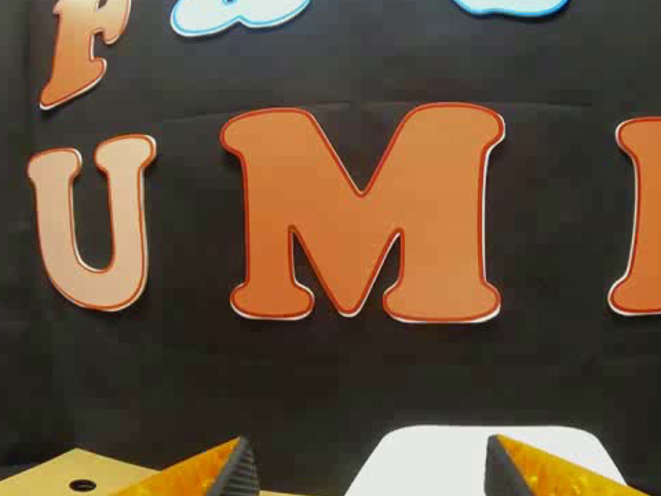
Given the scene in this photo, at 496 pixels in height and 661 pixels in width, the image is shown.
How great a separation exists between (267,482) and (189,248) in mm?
455

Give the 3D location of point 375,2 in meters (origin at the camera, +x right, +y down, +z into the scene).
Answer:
(0.050, -0.356, 0.485)

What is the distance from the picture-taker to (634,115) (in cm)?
43.1

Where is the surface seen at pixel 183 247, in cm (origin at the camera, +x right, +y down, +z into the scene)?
(-19.7, -0.2, 57.4)

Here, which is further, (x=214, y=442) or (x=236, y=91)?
(x=214, y=442)

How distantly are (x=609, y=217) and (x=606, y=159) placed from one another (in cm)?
8.0

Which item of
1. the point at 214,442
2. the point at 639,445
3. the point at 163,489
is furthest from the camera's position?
the point at 214,442

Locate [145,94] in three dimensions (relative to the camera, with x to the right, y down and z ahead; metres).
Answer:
(-0.267, -0.247, 0.559)

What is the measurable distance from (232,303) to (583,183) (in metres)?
0.473

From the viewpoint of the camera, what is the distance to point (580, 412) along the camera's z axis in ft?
1.654

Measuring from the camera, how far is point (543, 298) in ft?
1.609

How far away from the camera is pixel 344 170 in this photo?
510mm

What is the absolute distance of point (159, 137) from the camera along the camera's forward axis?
55.8cm

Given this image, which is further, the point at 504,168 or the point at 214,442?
the point at 214,442

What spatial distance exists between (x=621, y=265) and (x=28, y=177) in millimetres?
922

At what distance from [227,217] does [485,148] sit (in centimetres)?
32.6

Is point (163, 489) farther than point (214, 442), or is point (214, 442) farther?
point (214, 442)

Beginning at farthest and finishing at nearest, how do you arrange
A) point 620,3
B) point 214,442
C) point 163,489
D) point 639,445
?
1. point 214,442
2. point 639,445
3. point 620,3
4. point 163,489

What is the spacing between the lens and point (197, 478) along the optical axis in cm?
11.4

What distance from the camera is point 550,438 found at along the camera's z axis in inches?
12.92

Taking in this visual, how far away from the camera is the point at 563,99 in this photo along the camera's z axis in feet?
1.480

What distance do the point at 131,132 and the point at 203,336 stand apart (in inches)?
13.51

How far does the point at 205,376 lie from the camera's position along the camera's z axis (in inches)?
24.21
